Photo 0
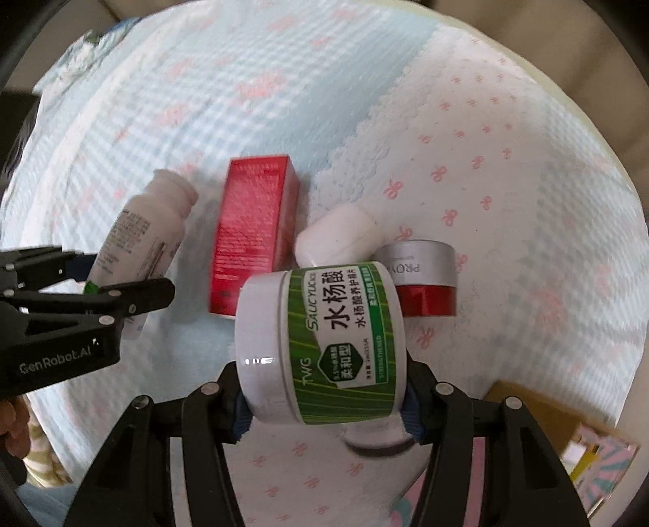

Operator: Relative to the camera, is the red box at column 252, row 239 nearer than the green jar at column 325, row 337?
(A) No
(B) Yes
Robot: A
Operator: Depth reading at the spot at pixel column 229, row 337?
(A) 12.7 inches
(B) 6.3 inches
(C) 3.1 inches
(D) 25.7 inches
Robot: B
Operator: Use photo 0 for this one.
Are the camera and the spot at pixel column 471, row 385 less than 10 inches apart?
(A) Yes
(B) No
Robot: A
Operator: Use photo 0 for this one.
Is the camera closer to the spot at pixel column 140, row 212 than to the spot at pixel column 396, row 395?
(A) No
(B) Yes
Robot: A
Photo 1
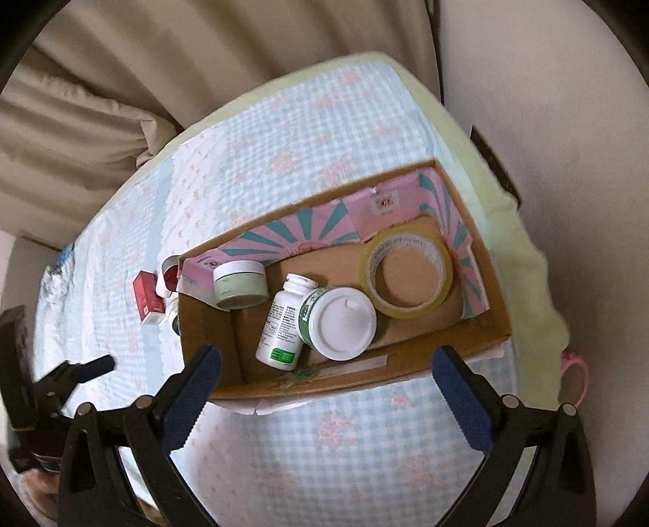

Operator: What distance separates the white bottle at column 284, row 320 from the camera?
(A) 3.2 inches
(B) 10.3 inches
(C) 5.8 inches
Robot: B
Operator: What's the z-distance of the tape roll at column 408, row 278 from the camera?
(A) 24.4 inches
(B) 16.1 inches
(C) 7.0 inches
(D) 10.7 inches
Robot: D
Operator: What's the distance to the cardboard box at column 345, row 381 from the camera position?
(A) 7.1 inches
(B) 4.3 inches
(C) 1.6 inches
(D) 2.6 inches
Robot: A
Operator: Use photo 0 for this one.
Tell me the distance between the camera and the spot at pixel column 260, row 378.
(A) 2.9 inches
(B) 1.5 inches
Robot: A
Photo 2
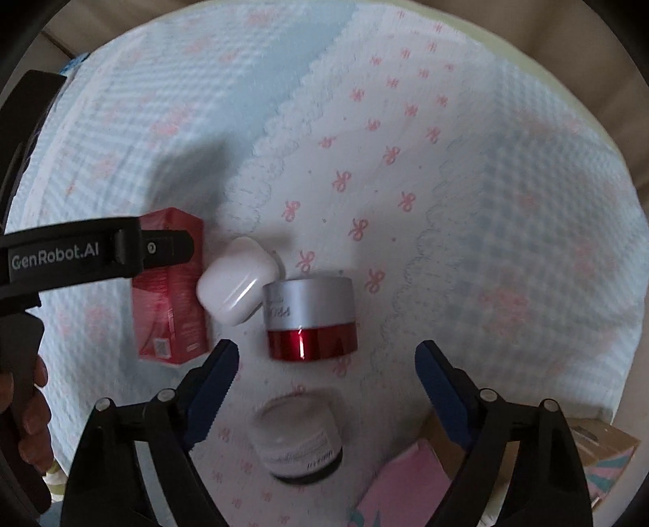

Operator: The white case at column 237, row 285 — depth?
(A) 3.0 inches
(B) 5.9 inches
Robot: B
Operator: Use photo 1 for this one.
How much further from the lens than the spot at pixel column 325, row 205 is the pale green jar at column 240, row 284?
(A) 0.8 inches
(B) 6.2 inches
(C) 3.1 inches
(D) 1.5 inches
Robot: D
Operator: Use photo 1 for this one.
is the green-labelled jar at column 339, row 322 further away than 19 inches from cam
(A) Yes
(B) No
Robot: B
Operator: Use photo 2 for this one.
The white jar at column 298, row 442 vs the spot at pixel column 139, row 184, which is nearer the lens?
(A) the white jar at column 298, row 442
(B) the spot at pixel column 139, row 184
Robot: A
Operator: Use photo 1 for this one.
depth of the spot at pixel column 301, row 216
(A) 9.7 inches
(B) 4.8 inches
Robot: A
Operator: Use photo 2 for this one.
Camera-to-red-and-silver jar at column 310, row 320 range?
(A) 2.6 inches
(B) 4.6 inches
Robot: B
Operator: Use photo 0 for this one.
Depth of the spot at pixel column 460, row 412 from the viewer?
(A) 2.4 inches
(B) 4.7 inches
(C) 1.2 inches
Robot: A
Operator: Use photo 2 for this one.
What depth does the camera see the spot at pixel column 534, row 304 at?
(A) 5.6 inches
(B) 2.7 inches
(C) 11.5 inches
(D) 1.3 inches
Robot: A
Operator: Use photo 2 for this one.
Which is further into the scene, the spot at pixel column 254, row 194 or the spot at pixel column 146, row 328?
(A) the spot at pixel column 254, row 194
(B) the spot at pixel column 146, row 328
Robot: A
